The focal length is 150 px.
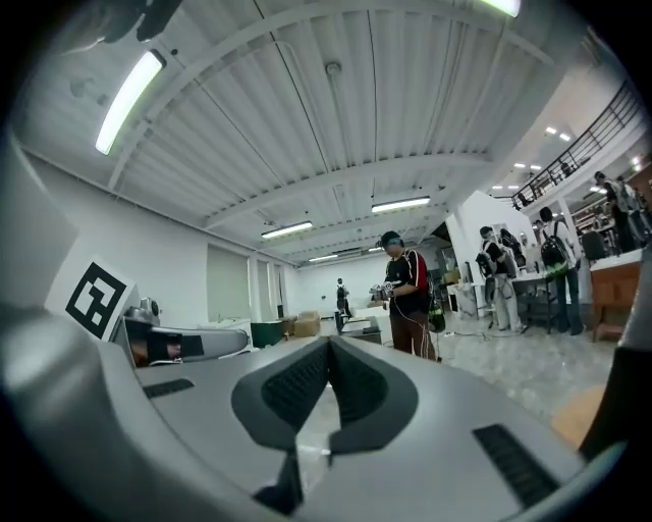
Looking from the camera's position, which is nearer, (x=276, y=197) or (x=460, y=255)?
(x=276, y=197)

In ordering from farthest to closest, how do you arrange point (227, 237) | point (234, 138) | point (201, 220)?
1. point (227, 237)
2. point (201, 220)
3. point (234, 138)

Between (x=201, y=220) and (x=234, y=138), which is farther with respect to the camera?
(x=201, y=220)

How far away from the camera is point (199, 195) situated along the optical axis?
1.943 meters

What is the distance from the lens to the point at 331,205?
10.079 feet

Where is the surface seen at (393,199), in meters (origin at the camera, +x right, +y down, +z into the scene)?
(1.424, -1.342, 3.091)

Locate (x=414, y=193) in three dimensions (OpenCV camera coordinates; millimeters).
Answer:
(1826, -1442, 2891)

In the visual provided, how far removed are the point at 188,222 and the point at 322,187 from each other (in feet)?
8.363

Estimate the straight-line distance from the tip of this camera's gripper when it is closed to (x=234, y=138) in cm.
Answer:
211.0

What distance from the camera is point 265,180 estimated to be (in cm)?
207.1

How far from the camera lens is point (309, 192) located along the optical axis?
7.372 feet

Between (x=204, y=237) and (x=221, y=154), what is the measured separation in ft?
6.882

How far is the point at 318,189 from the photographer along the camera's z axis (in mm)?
2207

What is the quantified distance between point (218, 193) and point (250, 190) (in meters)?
0.528

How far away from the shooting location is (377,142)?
1662mm

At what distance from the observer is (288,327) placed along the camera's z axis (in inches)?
170.76

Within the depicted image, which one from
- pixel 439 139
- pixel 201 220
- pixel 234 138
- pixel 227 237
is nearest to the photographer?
pixel 234 138

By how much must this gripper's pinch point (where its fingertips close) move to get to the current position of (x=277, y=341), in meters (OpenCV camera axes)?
(-1.323, 2.044, 3.535)

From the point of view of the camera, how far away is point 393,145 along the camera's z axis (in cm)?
170.8

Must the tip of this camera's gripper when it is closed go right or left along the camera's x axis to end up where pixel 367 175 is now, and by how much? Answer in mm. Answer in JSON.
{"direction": "right", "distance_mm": 566}

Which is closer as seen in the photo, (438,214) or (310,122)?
(310,122)

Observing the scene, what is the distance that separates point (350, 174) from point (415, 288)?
176.4 cm

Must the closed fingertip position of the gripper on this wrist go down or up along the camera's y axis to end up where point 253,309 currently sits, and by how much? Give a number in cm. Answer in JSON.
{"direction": "down", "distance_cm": 133.2}

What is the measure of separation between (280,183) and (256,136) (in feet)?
2.848

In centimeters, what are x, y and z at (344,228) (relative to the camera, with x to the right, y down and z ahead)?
(42.7, -83.5, 397.8)

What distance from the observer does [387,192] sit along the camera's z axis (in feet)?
9.240

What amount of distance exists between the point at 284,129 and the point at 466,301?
447.5 centimetres
